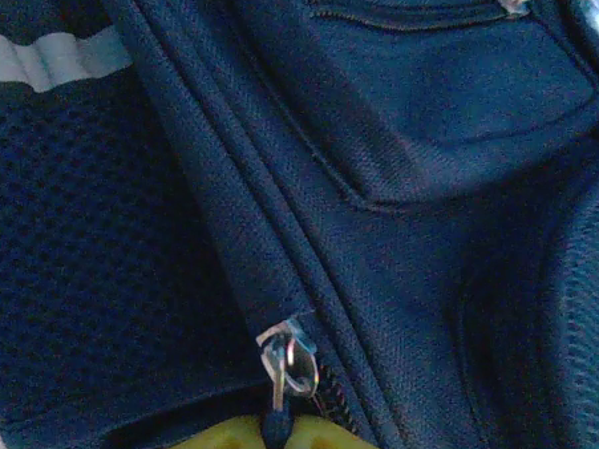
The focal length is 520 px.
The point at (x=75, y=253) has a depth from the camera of 105 mm.
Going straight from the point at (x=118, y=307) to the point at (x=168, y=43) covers 55 mm.
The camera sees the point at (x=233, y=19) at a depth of 118 mm.
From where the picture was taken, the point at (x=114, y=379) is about 101 mm away.
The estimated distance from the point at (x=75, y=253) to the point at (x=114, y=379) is 27 mm.
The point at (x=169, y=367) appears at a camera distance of 105 mm.
